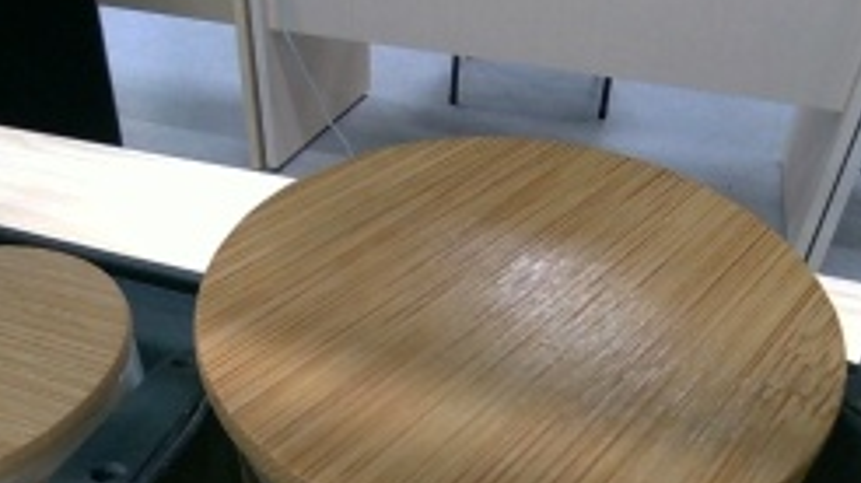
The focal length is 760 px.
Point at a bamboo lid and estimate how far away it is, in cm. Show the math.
Position in the image: (519, 341)
Edge pixels: (200, 300), (829, 418)
Apparent span = sqrt((829 - 200)^2 + (418 - 300)^2) = 640 px
Real span ≈ 5.3 cm
Distance from the camera = focal length * real span / apparent span = 760 * 5.3 / 640 = 6.3 cm
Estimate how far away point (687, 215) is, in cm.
8.2
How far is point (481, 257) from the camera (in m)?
0.074
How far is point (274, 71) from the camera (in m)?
1.671
